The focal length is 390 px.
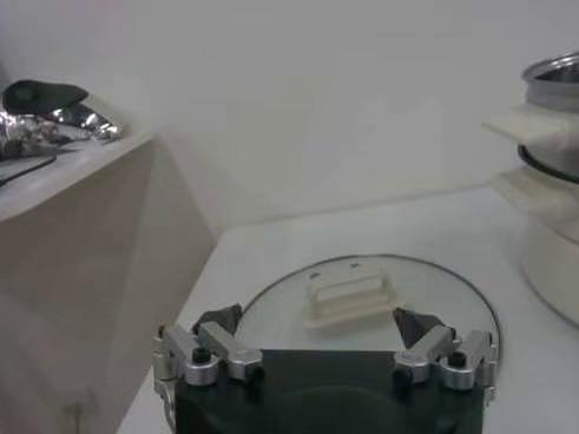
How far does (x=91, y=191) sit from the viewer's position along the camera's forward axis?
0.738 meters

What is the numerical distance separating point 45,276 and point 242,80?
1.946 ft

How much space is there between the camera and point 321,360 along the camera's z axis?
0.510 feet

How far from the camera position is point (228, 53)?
24.20 inches

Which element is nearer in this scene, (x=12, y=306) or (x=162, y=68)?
(x=162, y=68)

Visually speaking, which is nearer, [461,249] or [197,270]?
[461,249]

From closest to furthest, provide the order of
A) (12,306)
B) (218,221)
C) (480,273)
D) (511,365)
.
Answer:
1. (511,365)
2. (480,273)
3. (218,221)
4. (12,306)

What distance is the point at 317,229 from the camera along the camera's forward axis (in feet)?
2.107

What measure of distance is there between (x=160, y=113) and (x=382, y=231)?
16.46 inches

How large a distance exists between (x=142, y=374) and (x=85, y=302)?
8.68 inches

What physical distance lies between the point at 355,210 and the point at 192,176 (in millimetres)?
298

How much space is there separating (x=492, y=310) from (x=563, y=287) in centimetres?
7.1

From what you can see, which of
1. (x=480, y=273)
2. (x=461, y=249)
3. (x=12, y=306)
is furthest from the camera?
(x=12, y=306)

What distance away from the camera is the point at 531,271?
1.308 feet

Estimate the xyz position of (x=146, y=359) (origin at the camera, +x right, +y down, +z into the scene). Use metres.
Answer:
(-0.328, 0.327, 0.900)

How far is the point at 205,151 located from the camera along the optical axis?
68.4cm

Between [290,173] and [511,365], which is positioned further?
[290,173]

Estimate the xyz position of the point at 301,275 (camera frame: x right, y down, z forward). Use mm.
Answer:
(16, 77, 515)

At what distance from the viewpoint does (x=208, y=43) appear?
611 mm

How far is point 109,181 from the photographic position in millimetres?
725

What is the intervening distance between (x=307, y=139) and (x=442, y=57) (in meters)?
0.246

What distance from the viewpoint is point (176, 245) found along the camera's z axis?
0.769 m

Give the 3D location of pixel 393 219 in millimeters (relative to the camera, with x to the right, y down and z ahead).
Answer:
(166, 5, 616)
